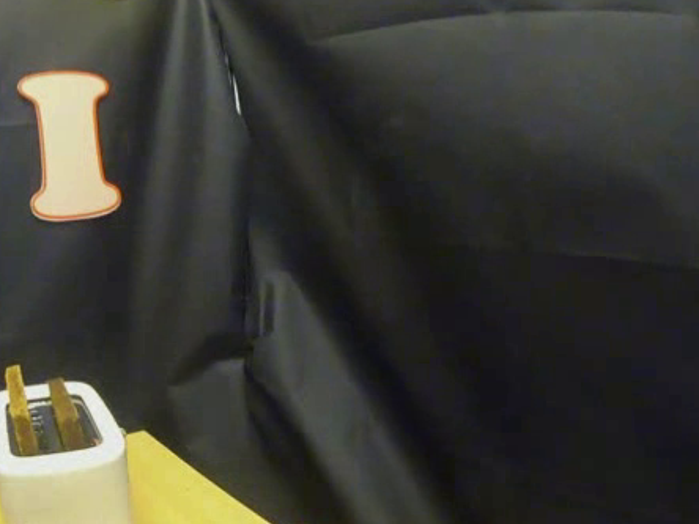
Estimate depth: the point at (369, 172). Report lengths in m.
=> 0.810
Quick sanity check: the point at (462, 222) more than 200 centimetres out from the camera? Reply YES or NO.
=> NO
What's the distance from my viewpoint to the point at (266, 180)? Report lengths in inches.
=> 35.9
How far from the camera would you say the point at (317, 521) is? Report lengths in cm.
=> 77.8
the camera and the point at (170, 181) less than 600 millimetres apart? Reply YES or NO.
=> NO
